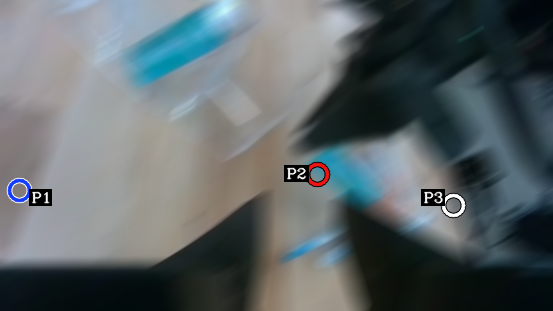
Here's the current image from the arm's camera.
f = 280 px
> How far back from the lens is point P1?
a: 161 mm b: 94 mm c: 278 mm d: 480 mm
a
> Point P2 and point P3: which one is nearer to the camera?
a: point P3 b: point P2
b
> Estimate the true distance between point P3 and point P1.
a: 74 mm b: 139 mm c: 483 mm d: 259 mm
c
